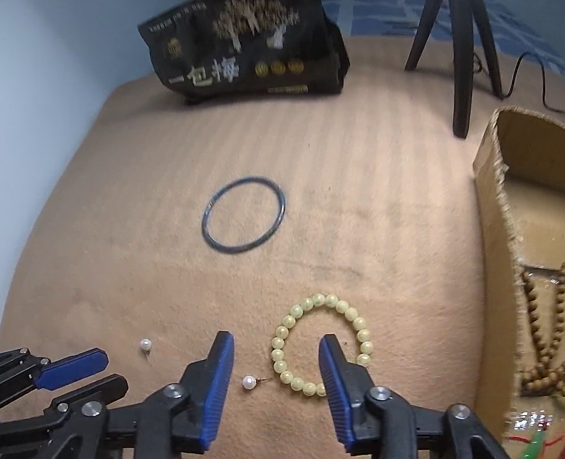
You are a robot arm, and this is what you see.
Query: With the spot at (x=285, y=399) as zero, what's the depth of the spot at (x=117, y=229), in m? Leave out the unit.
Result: 0.119
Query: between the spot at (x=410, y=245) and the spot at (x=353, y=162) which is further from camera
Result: spot at (x=353, y=162)
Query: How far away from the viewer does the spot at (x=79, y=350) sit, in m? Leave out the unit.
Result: 0.199
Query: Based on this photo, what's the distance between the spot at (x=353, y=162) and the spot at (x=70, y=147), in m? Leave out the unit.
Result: 0.523
